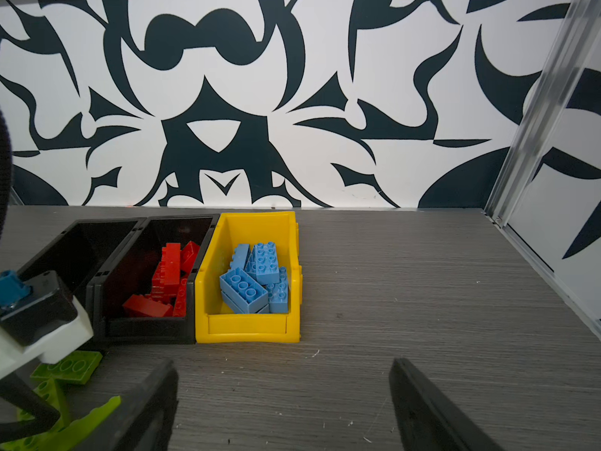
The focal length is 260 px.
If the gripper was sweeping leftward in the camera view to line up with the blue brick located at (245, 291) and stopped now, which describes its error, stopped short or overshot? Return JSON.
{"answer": "stopped short"}
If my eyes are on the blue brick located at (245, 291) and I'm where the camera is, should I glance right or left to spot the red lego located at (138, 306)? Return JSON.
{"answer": "left"}
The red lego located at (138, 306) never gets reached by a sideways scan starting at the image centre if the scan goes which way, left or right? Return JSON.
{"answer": "right"}
